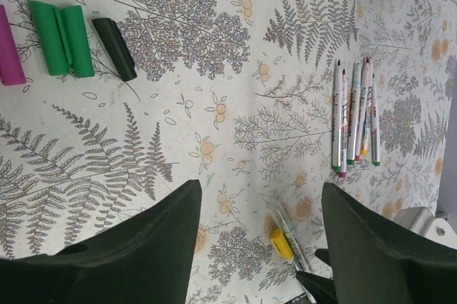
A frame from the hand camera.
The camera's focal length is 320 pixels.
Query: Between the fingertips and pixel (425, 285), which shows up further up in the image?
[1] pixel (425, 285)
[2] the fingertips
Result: [2]
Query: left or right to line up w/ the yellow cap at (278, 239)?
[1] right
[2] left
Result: [1]
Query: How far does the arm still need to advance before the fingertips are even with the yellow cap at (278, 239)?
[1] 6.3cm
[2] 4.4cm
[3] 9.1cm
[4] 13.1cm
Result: [1]
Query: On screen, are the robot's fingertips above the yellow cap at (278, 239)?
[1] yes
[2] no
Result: [1]
